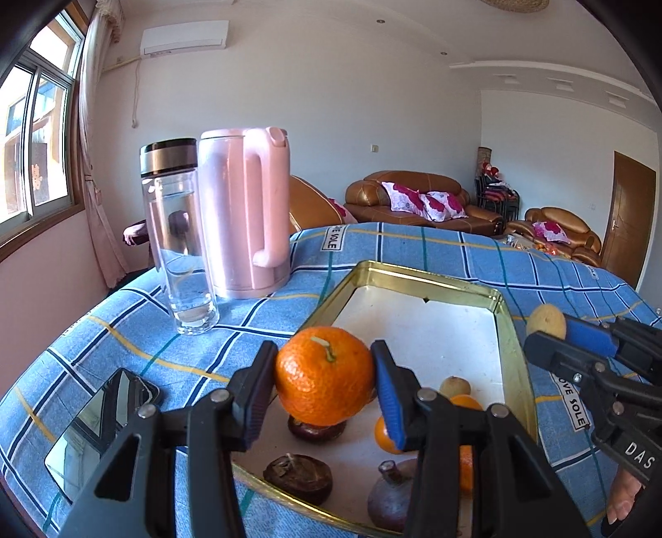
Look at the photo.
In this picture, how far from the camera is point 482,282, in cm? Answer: About 35.5 centimetres from the camera.
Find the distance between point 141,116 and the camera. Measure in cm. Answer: About 138.7 centimetres.
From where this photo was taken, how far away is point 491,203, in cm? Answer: Roughly 313.4 centimetres from the viewpoint.
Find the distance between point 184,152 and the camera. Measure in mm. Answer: Point 184,152 sits about 194 millimetres away.
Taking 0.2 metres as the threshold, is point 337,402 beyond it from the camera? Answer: No
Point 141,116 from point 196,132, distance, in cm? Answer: They're about 57.9 centimetres apart.
